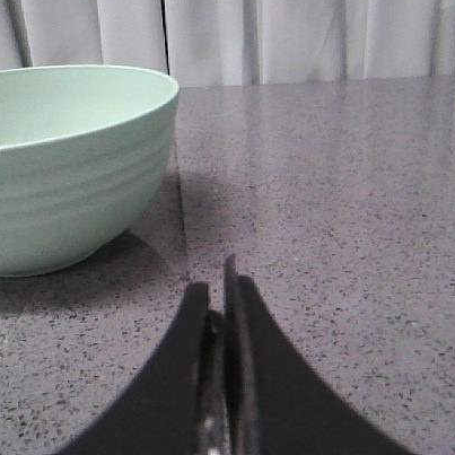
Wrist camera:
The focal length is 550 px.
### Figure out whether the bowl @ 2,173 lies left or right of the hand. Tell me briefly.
With the gripper as reference, the bowl @ 2,173 sits to the left.

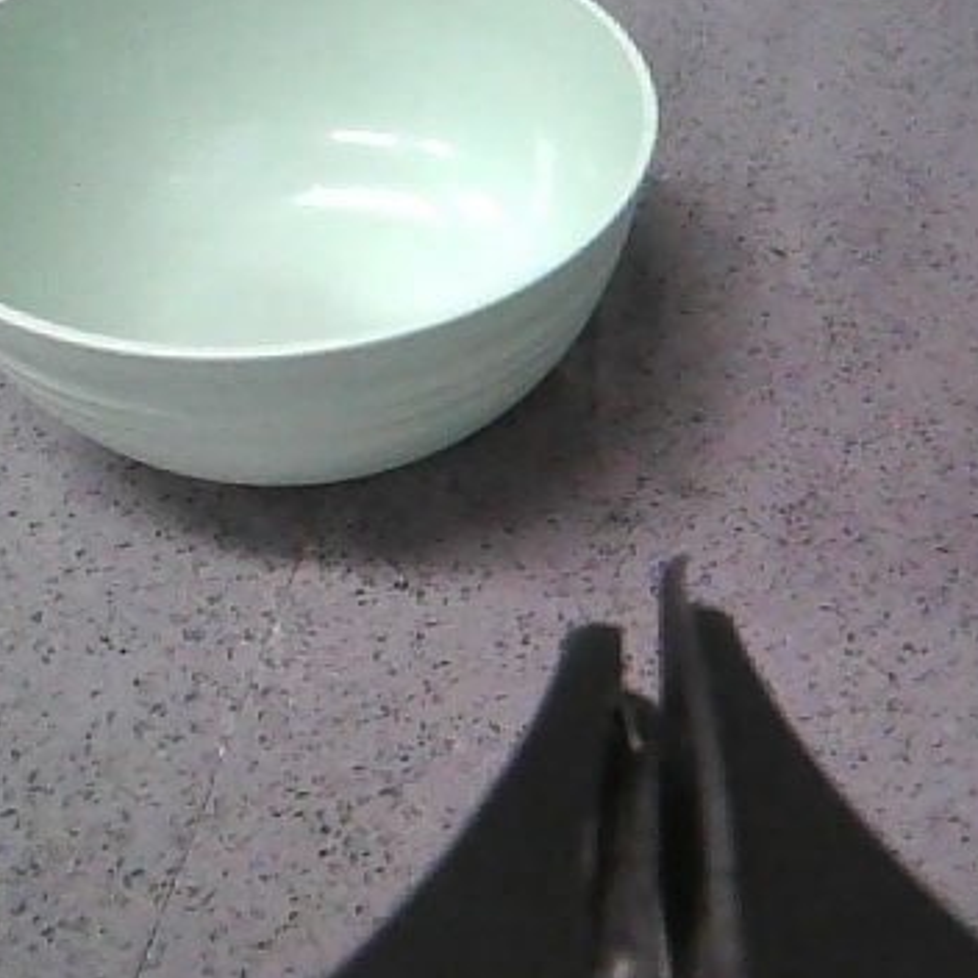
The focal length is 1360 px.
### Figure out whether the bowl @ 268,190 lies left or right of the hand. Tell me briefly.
With the gripper as reference, the bowl @ 268,190 sits to the left.

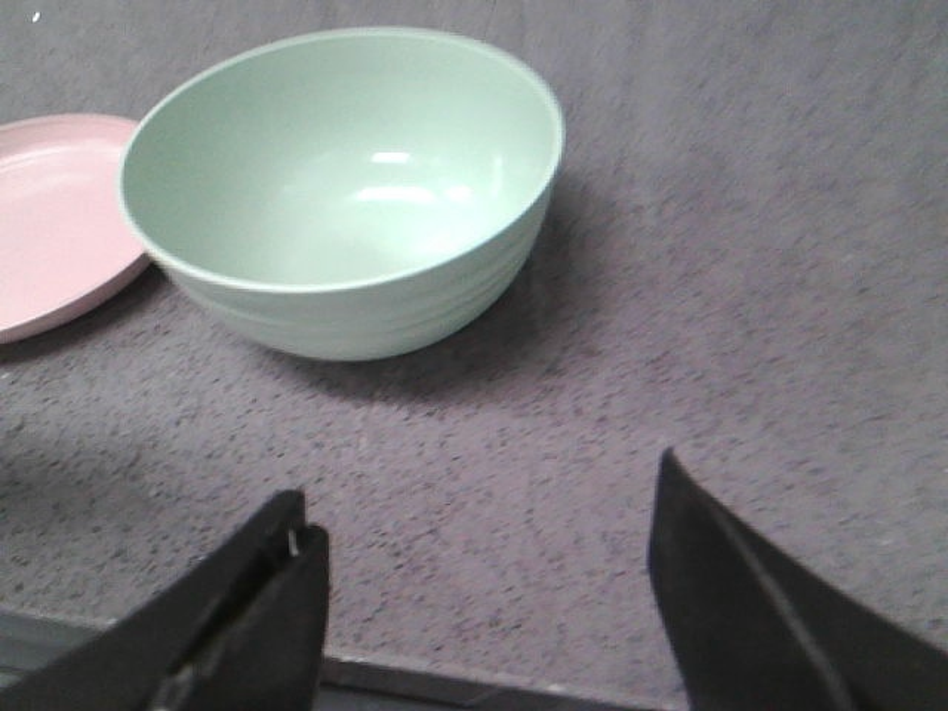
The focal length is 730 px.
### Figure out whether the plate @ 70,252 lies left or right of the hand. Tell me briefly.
With the gripper as reference, the plate @ 70,252 sits to the left.

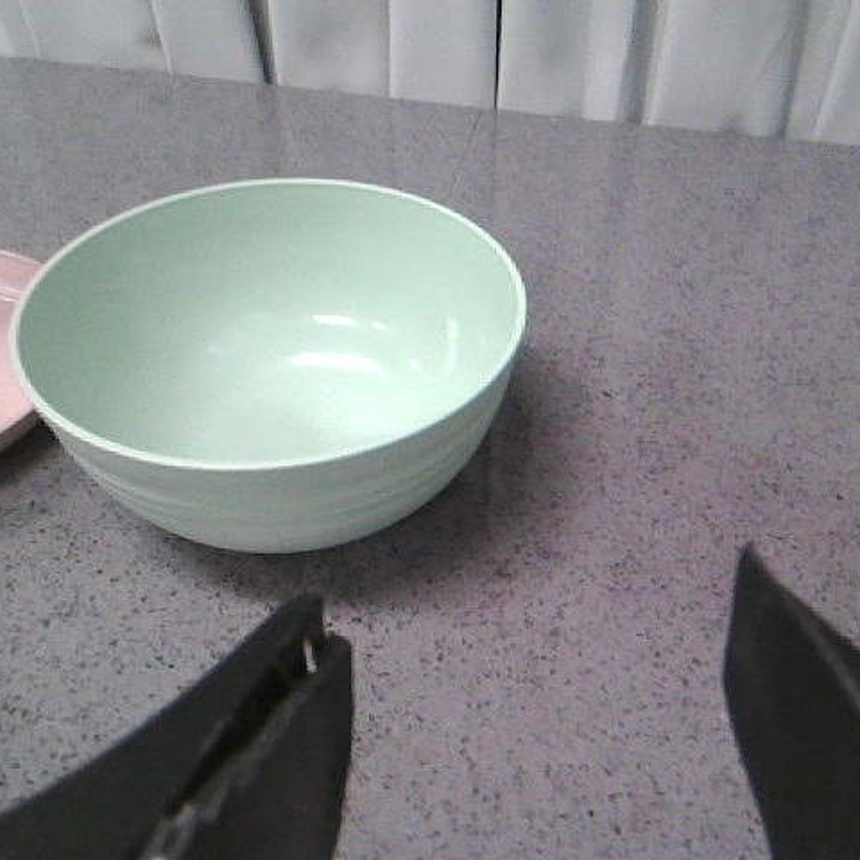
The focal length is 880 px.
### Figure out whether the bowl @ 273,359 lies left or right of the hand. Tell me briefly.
With the gripper as reference, the bowl @ 273,359 sits to the left.

